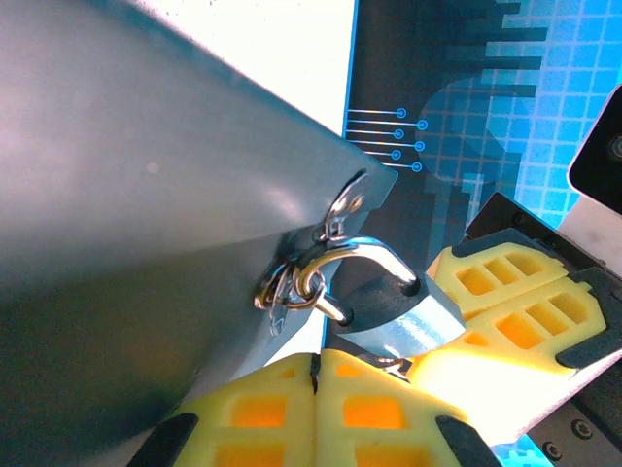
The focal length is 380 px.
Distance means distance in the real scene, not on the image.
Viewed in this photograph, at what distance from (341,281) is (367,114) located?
1.062 feet

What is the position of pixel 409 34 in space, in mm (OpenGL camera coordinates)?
(173, 347, -657)

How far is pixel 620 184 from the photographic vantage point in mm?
131

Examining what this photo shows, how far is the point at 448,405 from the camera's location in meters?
0.06

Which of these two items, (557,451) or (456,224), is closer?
(557,451)

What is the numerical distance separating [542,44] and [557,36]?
2.1 cm

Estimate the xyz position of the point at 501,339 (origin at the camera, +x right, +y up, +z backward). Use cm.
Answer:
(5.2, -2.9, -10.3)

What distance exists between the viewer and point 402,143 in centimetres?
68.6

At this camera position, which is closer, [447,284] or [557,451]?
[447,284]

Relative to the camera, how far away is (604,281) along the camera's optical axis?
126mm

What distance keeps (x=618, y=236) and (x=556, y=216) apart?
1.870ft

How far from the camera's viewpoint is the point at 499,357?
0.10m

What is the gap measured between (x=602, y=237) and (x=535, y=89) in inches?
22.87

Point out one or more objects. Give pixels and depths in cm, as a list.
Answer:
- padlock [418,326]: 9.8 cm

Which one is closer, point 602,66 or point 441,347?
point 441,347

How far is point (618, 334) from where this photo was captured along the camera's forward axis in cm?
10.8

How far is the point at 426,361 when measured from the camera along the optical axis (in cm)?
10.2

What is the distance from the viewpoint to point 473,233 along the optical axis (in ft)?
0.57
